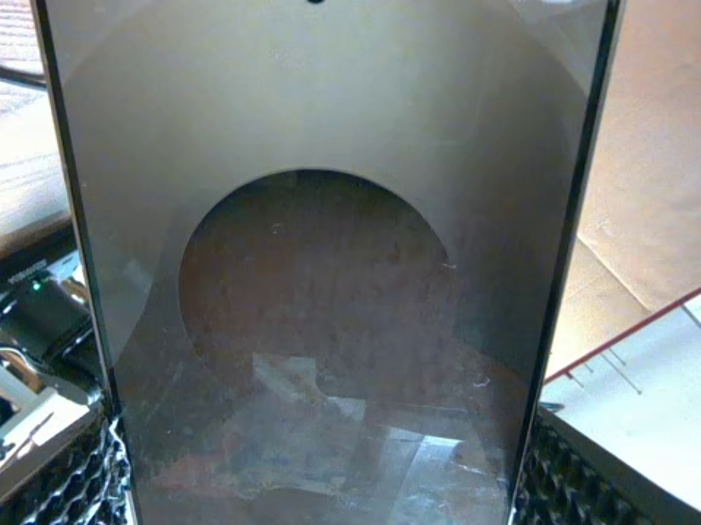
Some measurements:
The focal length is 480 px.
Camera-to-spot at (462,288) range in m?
0.081

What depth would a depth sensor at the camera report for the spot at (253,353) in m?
0.086

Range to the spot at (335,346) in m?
0.085

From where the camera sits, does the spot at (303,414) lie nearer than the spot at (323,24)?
no

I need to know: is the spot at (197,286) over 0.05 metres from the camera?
yes

